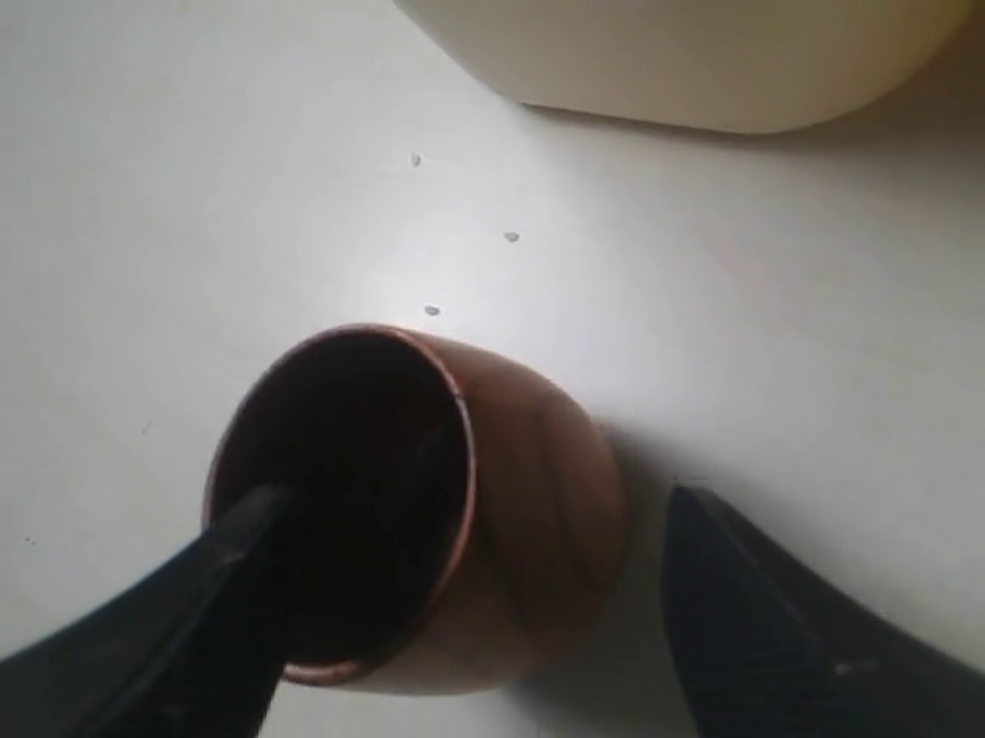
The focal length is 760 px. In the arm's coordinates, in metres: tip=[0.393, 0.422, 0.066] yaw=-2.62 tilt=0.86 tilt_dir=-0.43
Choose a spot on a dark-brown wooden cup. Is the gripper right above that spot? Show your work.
Dark-brown wooden cup: at (531, 491)
Where the gripper would land: (533, 542)
Offset right in the image ≈ -0.003 m
Offset up in the image ≈ 0.010 m
Image right, in the arm's axes = (cos(yaw), sin(yaw)) = (cos(-2.62), sin(-2.62)) = (-0.867, -0.498)
Image up, in the arm's axes = (-sin(yaw), cos(yaw)) = (0.498, -0.867)
Move = offset right × image right + offset up × image up = -0.003 × (-0.867, -0.498) + 0.010 × (0.498, -0.867) = (0.008, -0.007) m
Target = tip + move = (0.393, 0.422) + (0.008, -0.007) = (0.401, 0.415) m
Length of the move = √(0.008² + (-0.007)²) = 0.011 m
Lined up (within 0.02 m)? 0.011 < 0.02, so yes
